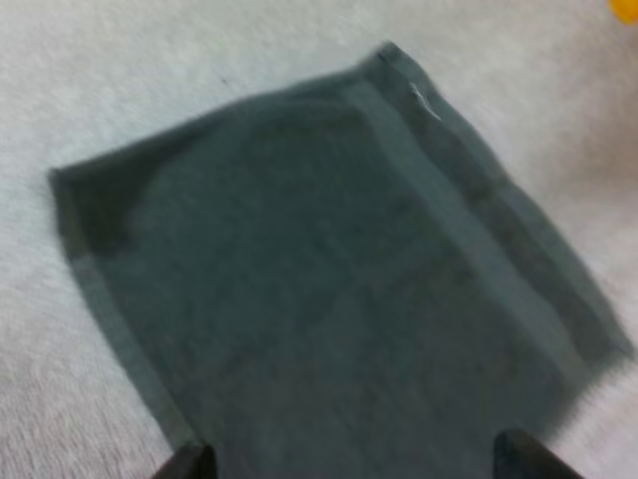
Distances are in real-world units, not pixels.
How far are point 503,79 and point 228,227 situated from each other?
8.98 inches

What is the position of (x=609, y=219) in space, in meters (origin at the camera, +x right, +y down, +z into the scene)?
(0.189, -0.021, 0.417)

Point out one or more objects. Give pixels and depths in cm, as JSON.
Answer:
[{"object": "towel", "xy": [329, 268], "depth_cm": 34.1}]

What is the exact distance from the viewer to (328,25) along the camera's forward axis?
397 mm

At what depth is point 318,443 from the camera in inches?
12.19

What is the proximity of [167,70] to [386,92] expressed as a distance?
0.137m

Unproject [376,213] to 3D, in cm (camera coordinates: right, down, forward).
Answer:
(2.6, -2.2, 36.1)

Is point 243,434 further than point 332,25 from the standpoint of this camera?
No

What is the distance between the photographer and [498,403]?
13.76 inches

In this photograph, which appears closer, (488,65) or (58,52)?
(58,52)

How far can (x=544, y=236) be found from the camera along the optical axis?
15.54 inches

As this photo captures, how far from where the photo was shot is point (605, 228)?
0.413 m

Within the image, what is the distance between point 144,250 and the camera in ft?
1.036

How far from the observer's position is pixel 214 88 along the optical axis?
0.357m

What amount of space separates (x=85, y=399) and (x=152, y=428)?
34 millimetres

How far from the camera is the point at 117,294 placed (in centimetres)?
30.5

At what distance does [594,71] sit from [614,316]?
0.625ft
